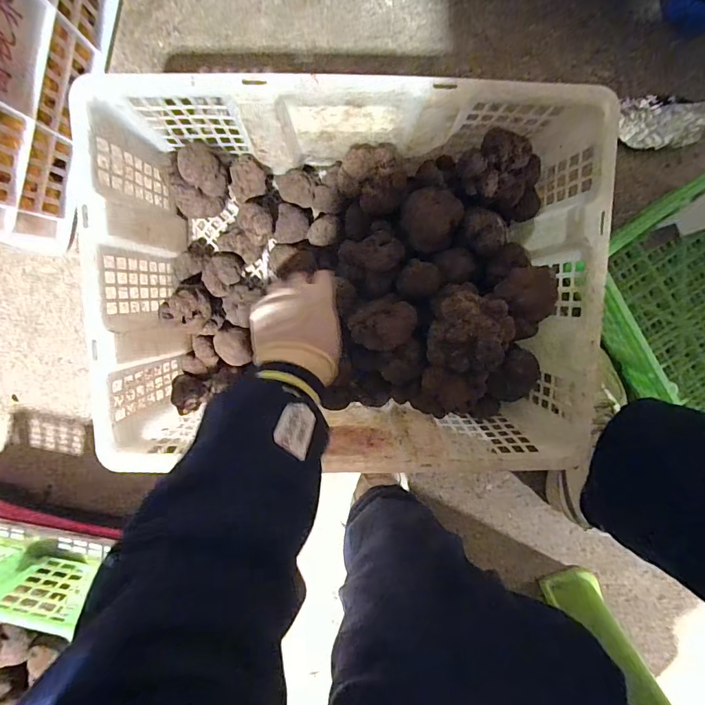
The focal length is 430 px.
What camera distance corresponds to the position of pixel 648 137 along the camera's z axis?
52.3 centimetres

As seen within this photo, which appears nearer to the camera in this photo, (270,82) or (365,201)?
(270,82)

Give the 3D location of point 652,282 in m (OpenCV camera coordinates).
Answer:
(0.377, -0.089, 0.541)

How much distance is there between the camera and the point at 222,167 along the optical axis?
471 millimetres

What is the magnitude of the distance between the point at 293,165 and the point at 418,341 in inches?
9.85

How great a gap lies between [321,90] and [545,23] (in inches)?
12.99

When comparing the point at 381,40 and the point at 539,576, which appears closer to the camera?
the point at 381,40

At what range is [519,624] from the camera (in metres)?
0.25

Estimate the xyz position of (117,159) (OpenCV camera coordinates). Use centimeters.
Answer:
(-22.5, -18.5, 41.2)

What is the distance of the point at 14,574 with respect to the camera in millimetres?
442

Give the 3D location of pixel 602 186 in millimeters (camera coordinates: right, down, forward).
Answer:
(224, -149, 385)

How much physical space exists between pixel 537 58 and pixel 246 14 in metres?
0.35

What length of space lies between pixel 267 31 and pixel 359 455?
49.9 centimetres

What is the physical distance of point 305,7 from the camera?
0.51 metres

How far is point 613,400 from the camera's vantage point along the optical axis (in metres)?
0.53

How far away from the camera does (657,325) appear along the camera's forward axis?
555 mm

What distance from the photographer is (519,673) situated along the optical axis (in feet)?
0.79

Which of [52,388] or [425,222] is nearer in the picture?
[425,222]

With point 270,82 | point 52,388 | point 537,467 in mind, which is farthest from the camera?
point 52,388

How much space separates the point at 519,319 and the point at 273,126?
0.31 metres

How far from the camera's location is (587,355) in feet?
1.34

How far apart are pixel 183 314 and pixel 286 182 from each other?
7.47 inches

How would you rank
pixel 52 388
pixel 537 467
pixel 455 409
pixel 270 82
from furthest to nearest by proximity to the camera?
1. pixel 52 388
2. pixel 455 409
3. pixel 537 467
4. pixel 270 82
